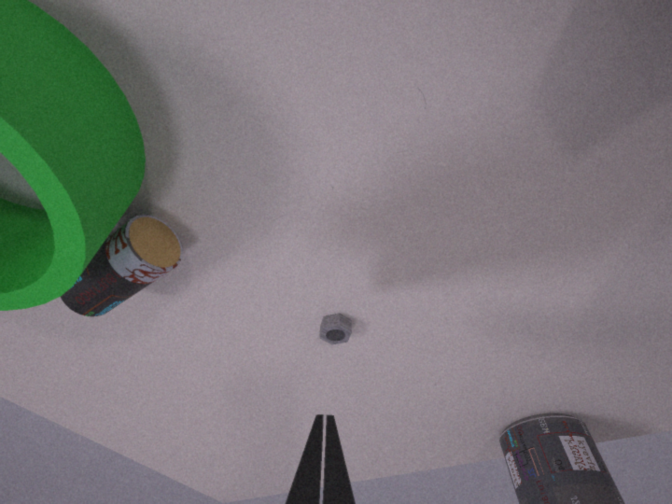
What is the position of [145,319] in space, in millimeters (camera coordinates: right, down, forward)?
(-106, 38, 211)

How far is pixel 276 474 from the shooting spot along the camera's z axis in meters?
0.37

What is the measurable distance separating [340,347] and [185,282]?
98 mm

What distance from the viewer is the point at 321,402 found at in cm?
27.6

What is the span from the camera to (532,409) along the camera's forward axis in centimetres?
28.5

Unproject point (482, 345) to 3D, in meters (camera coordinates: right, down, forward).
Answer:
(0.089, 0.057, 0.230)

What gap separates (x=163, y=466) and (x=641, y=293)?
0.40 m

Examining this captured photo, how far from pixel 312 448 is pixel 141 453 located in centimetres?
29.5

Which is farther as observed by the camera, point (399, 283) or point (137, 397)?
point (137, 397)

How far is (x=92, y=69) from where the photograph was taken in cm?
11.9

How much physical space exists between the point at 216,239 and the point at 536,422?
268mm

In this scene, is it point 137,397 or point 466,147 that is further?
point 137,397

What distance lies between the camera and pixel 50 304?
0.664ft

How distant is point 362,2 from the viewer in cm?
11.3

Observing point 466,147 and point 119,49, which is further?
point 466,147

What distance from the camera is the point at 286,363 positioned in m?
0.24

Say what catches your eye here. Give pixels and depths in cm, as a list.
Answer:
- nut (335,324): 20.3 cm
- battery (125,266): 14.9 cm

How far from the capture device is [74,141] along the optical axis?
105mm
